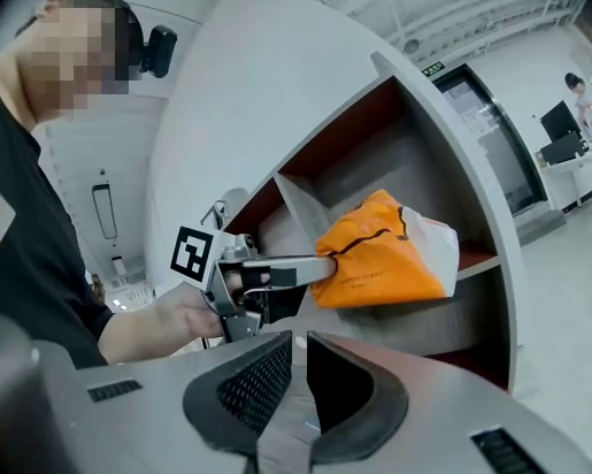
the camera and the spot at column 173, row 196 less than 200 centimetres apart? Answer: Yes.
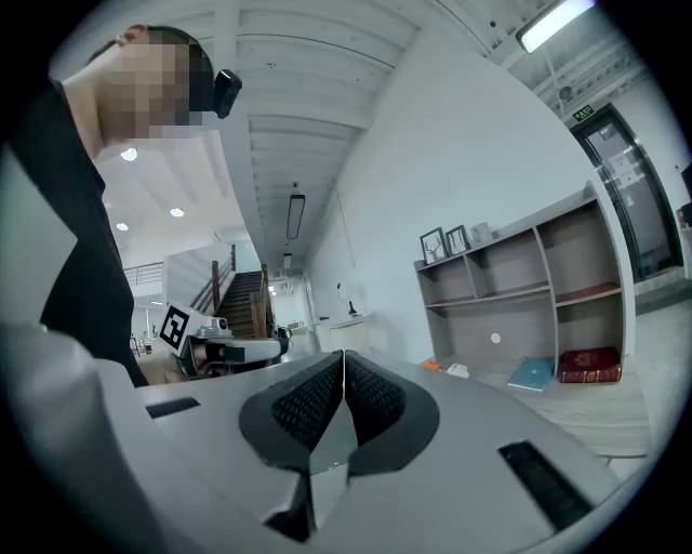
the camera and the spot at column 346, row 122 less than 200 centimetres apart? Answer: Yes.
